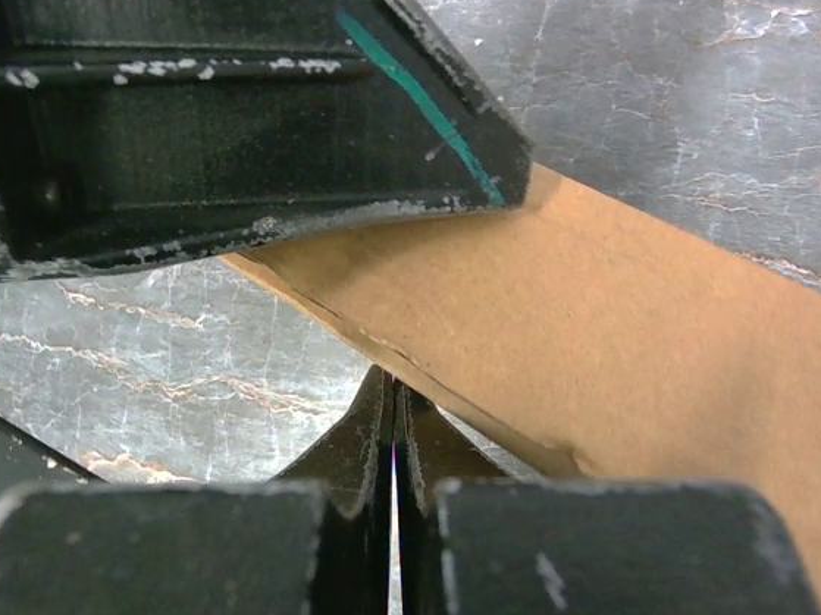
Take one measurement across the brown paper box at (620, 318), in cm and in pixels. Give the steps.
True size ≈ 4.7 cm
Edge pixels: (541, 467), (669, 226)
Size in pixels = √((669 − 541)² + (467 − 226)²) = 273 px
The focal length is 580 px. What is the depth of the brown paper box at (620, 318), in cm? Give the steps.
Depth = focal length × true size ÷ size in pixels = 580 × 4.7 ÷ 273 = 10.0 cm
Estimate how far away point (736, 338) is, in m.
0.095
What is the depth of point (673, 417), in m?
0.092
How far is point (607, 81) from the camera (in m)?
0.204
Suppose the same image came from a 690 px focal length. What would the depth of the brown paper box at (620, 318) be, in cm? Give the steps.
Depth = focal length × true size ÷ size in pixels = 690 × 4.7 ÷ 273 = 11.9 cm
